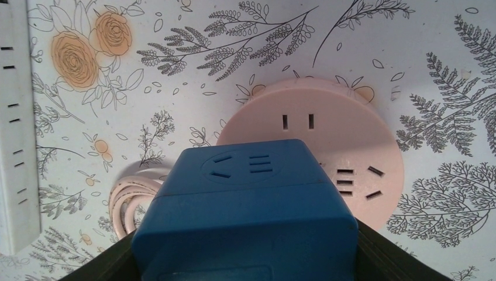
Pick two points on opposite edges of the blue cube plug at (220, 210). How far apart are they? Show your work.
Physical size ≈ 5.8 cm
Edges: (148, 210), (348, 210)
Size in the image = 348 − 148 = 200 px
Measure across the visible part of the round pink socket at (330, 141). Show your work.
Physical size ≈ 8.3 cm
Edges: (251, 99), (403, 180)
Size in the image = √((403 − 251)² + (180 − 99)²) = 172 px
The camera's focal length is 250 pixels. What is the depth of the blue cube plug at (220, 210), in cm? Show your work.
Depth = focal length × physical size ÷ size in the image = 250 × 5.8 ÷ 200 = 7.2 cm
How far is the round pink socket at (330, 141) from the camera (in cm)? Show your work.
Depth = focal length × physical size ÷ size in the image = 250 × 8.3 ÷ 172 = 12.1 cm
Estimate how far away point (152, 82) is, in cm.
16.8
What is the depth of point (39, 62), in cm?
18.4
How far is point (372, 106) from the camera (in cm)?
13.9
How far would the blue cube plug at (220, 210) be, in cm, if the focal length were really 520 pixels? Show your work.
Depth = focal length × physical size ÷ size in the image = 520 × 5.8 ÷ 200 = 15.1 cm
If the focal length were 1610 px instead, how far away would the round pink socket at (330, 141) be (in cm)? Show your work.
Depth = focal length × physical size ÷ size in the image = 1610 × 8.3 ÷ 172 = 77.7 cm
